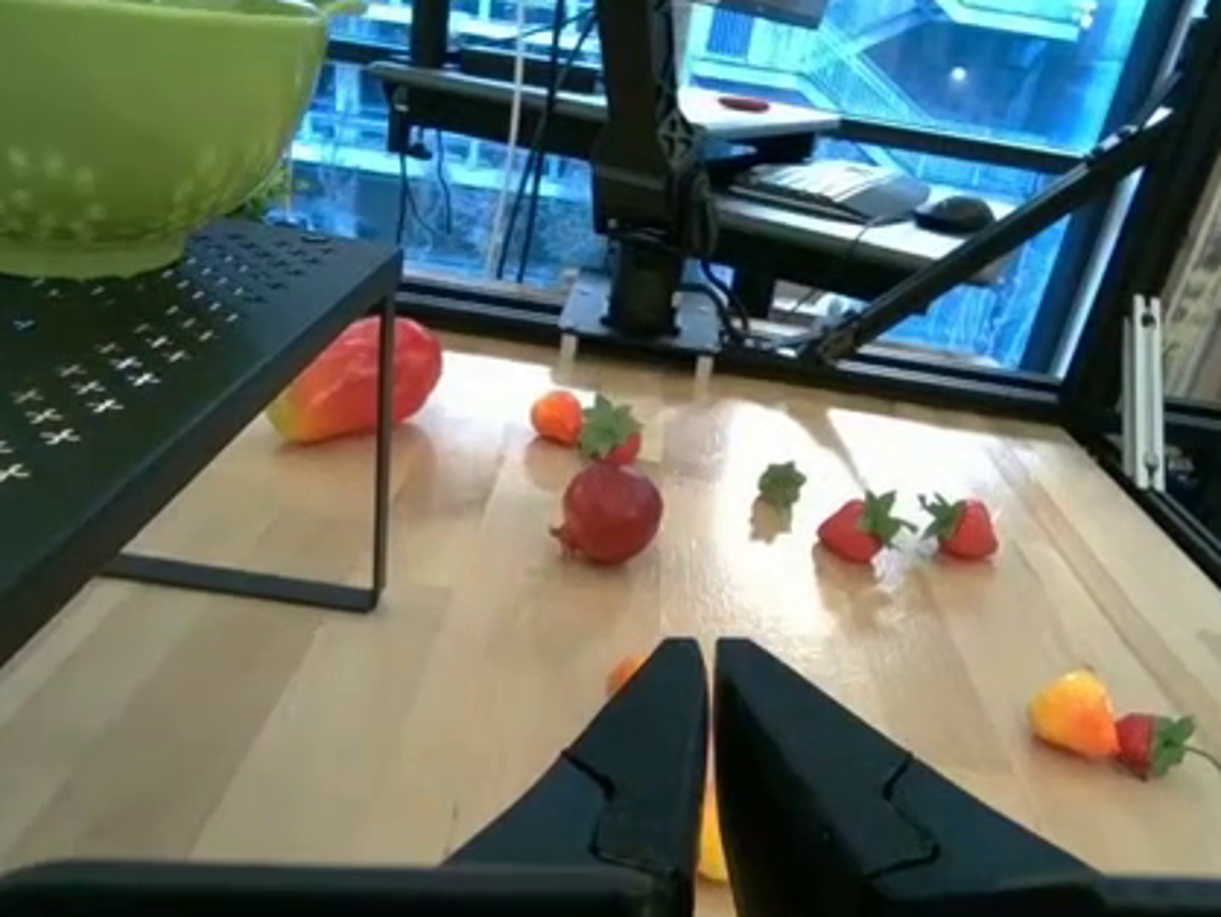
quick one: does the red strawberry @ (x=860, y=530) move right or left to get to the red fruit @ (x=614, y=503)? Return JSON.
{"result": "left"}
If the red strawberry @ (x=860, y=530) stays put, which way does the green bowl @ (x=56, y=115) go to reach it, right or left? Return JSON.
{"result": "right"}
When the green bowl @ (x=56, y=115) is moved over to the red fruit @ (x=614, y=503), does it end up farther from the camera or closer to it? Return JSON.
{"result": "farther"}
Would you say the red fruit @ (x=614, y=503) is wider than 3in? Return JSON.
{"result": false}
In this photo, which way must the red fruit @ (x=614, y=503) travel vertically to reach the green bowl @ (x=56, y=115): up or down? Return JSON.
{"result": "up"}
